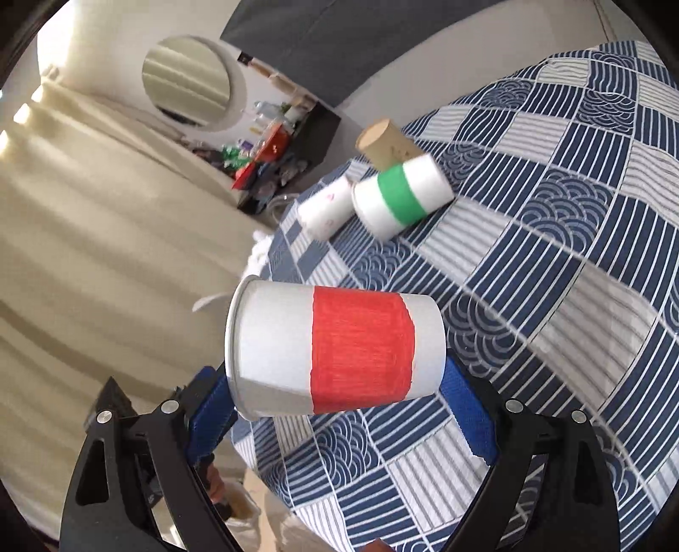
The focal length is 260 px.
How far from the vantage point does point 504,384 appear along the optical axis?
141 mm

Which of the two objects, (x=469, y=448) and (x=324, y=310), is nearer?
(x=324, y=310)

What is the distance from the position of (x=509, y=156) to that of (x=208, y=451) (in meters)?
0.318

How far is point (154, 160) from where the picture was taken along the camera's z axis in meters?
1.008

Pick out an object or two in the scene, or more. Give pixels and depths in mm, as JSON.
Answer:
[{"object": "red-banded cup", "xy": [335, 350], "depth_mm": 97}]

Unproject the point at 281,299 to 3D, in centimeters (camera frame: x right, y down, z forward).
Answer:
(-2.3, 0.7, 10.5)

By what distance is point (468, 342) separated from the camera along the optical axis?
0.582 feet

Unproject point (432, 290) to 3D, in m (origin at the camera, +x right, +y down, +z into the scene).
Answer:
(0.085, 0.007, 0.224)

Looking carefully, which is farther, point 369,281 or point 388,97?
point 388,97

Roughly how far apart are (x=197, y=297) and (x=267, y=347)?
121.2 centimetres

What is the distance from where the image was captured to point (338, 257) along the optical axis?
0.377 meters

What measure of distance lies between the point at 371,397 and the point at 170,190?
1.374 m

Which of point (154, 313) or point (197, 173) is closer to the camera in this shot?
point (154, 313)

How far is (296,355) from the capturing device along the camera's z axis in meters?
0.094

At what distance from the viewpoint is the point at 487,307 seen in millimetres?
176

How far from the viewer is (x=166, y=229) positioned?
1040mm

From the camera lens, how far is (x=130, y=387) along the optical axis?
81.4 centimetres

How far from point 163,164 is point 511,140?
4.794 ft
